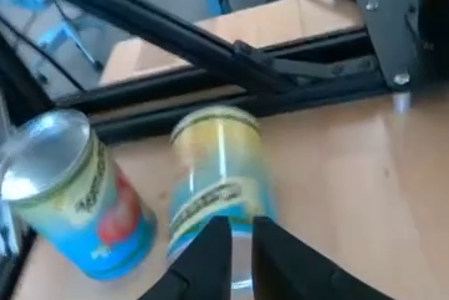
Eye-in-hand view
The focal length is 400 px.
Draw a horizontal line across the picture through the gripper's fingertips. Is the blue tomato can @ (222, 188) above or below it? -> above
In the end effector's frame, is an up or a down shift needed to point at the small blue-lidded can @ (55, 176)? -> down
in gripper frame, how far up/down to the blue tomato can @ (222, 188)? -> 0.030m down
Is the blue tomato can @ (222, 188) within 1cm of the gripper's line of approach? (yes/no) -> no
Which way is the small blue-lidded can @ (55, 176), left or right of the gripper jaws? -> left
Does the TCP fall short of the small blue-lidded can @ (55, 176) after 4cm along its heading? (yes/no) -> yes
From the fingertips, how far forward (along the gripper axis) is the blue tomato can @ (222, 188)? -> approximately 0.100m
